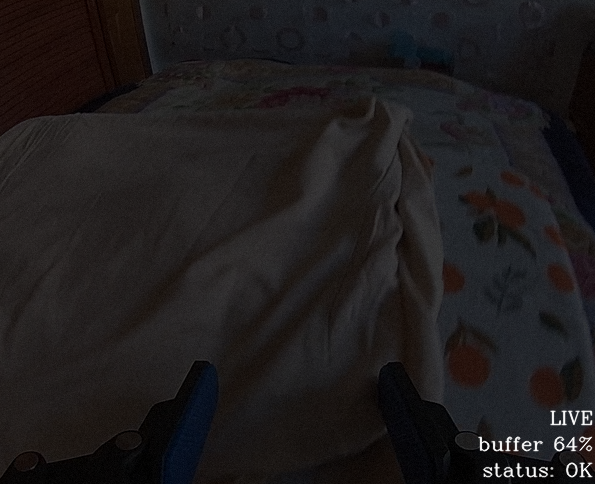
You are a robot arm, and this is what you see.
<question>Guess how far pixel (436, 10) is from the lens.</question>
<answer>4.5ft</answer>
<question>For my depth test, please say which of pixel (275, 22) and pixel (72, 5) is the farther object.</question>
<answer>pixel (275, 22)</answer>
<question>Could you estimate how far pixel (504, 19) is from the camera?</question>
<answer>4.2ft</answer>
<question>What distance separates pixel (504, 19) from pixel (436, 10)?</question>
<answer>1.1ft</answer>
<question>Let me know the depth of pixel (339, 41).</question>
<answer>5.3ft</answer>
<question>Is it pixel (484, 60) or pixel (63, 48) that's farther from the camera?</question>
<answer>pixel (484, 60)</answer>
